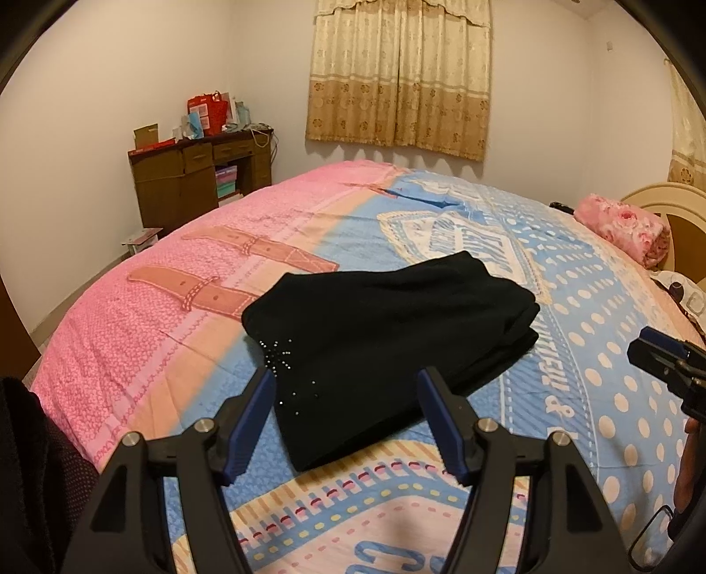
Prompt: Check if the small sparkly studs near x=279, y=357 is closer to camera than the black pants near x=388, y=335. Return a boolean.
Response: true

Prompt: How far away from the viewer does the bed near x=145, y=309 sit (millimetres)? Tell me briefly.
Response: Roughly 250 mm.

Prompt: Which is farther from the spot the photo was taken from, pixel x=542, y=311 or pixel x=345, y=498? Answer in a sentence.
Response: It's pixel x=542, y=311.

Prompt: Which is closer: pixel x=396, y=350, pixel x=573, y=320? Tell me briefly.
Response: Pixel x=396, y=350.

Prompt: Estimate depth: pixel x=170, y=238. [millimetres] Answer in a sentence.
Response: Pixel x=170, y=238 sits about 392 mm away.

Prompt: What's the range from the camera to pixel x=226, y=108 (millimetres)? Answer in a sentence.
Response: I'd say 1728 mm.

